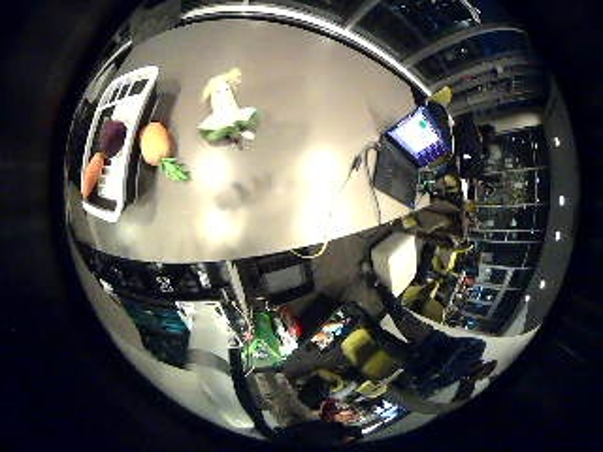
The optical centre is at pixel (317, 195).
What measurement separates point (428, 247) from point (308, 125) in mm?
2814

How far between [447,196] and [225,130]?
5.887ft

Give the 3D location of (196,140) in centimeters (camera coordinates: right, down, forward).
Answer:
(-32.4, -12.6, 28.1)

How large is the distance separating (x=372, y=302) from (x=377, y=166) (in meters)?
1.813

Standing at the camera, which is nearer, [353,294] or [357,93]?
[357,93]

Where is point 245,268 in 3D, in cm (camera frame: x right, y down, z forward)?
(-53.7, 57.7, 85.7)

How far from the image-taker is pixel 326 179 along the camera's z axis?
0.457 m

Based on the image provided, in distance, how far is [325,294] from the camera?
1.137 meters

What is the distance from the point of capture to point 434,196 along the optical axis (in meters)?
1.253

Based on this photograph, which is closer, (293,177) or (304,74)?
(293,177)

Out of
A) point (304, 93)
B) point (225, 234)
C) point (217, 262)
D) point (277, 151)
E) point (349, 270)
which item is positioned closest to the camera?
point (225, 234)

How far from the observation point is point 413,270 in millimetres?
1311

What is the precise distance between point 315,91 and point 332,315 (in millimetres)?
1369

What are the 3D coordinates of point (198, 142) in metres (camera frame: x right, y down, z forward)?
(-0.318, -0.121, 0.284)

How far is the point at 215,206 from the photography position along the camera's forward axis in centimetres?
30.3

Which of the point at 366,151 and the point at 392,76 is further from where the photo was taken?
the point at 392,76

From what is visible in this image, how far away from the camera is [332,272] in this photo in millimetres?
1193

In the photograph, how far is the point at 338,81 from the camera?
50.9cm

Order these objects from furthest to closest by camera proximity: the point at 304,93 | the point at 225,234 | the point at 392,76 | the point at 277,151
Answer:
the point at 392,76
the point at 304,93
the point at 277,151
the point at 225,234

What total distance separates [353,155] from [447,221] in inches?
51.94

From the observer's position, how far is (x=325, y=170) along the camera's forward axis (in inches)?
17.96

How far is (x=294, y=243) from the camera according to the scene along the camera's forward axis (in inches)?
15.50

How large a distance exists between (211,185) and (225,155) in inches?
3.34
